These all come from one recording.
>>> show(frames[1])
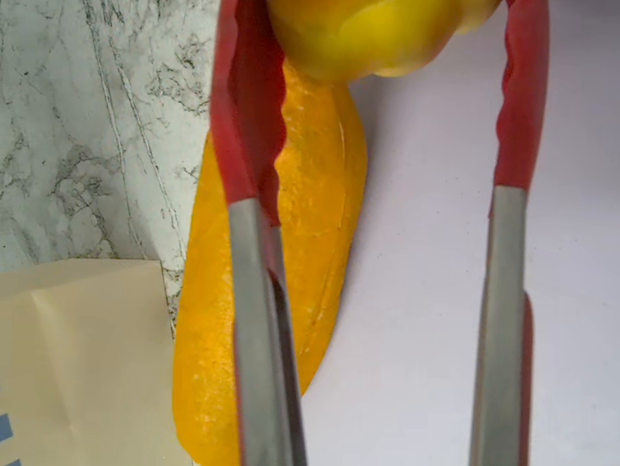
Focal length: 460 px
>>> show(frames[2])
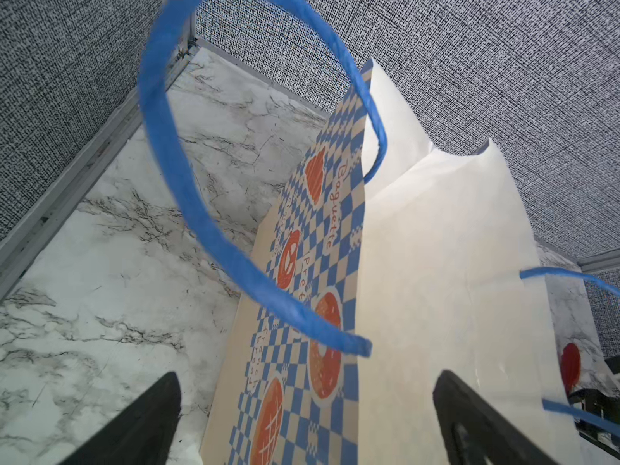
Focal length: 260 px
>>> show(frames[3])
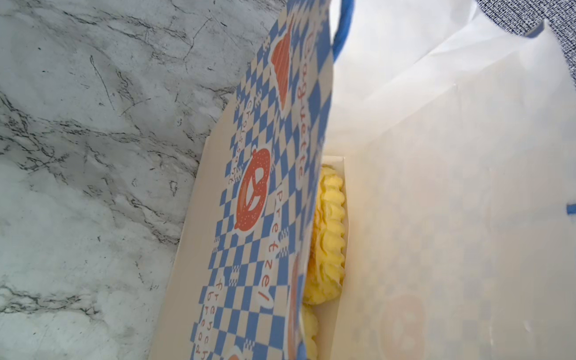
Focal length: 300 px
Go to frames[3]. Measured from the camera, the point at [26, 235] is 250 mm away.
